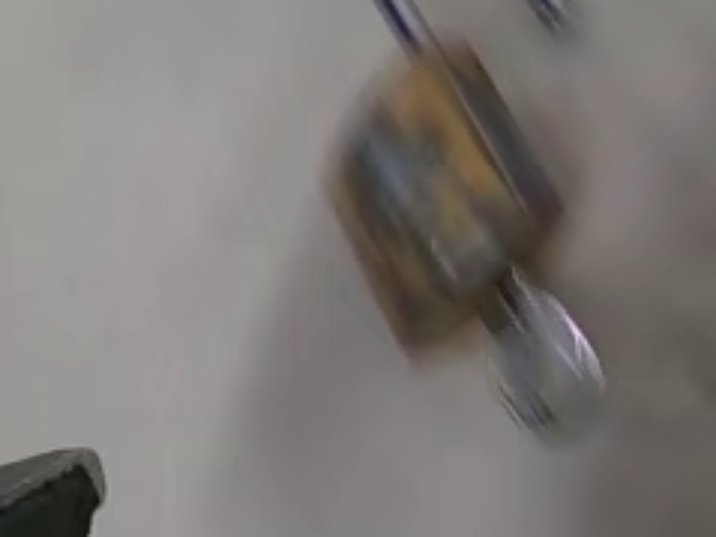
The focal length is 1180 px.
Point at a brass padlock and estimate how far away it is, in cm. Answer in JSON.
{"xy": [447, 202], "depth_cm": 11.3}
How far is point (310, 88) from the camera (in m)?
0.133
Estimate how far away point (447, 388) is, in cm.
12.0
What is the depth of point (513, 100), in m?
0.120
